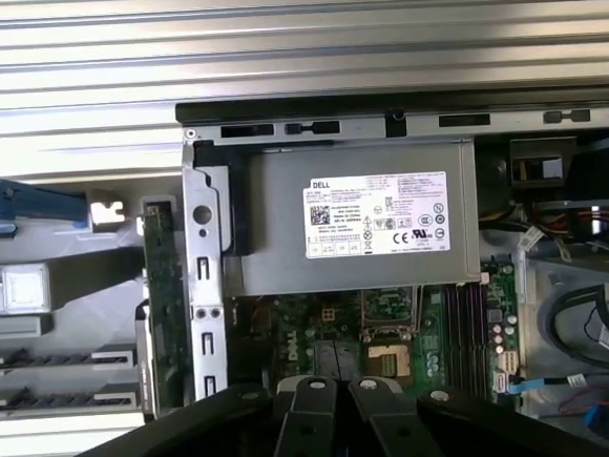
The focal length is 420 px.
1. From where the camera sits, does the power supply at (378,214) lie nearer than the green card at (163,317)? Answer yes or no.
Yes
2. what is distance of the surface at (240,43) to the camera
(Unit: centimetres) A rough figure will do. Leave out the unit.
37
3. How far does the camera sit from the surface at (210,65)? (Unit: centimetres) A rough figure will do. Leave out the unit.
37
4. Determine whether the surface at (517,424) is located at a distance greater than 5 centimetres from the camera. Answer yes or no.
Yes
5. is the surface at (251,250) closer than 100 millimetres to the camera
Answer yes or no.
No
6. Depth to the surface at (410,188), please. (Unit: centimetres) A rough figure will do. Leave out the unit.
22
